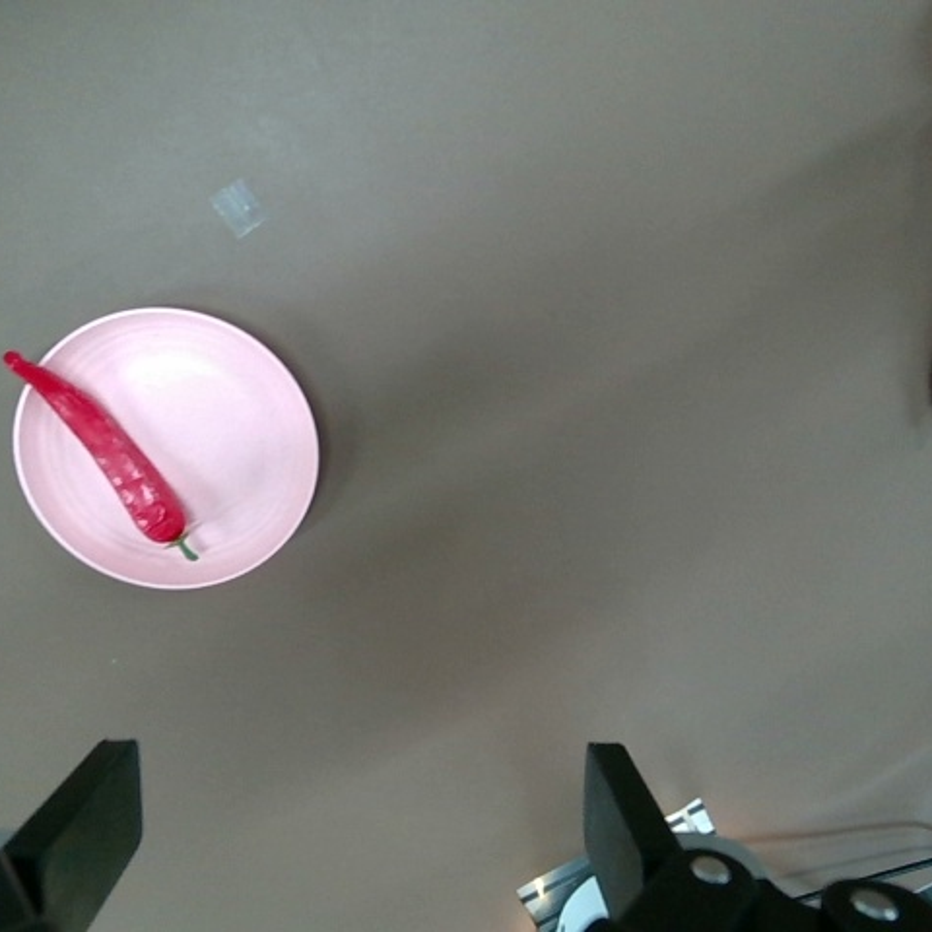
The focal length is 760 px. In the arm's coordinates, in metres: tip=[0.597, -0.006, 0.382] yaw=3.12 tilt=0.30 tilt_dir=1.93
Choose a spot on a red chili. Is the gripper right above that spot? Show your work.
Red chili: pixel (146, 496)
Where the gripper would land: (333, 369)
Offset right in the picture ~ -0.130 m
Offset up in the picture ~ -0.073 m
Picture right, in the arm's axes = (cos(yaw), sin(yaw)) = (cos(3.12), sin(3.12)) = (-1.000, 0.022)
Picture up, in the arm's axes = (-sin(yaw), cos(yaw)) = (-0.022, -1.000)
Move = offset right * picture right + offset up * picture up = -0.130 * (-1.000, 0.022) + (-0.073) * (-0.022, -1.000) = (0.132, 0.070) m
New position = tip + move = (0.597, -0.006) + (0.132, 0.070) = (0.729, 0.064) m
Length of the move = sqrt(0.132**2 + 0.070**2) = 0.149 m
Lined up (within 0.02 m)? 0.149 >= 0.02, so no
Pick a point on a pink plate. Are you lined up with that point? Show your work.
Pink plate: pixel (199, 393)
Where the gripper would land: (333, 369)
Offset right in the picture ~ -0.092 m
Offset up in the picture ~ -0.010 m
Picture right, in the arm's axes = (cos(yaw), sin(yaw)) = (cos(3.12), sin(3.12)) = (-1.000, 0.022)
Picture up, in the arm's axes = (-sin(yaw), cos(yaw)) = (-0.022, -1.000)
Move = offset right * picture right + offset up * picture up = -0.092 * (-1.000, 0.022) + (-0.010) * (-0.022, -1.000) = (0.092, 0.008) m
New position = tip + move = (0.597, -0.006) + (0.092, 0.008) = (0.689, 0.002) m
Length of the move = sqrt(0.092**2 + 0.008**2) = 0.092 m
Lined up (within 0.02 m)? 0.092 >= 0.02, so no
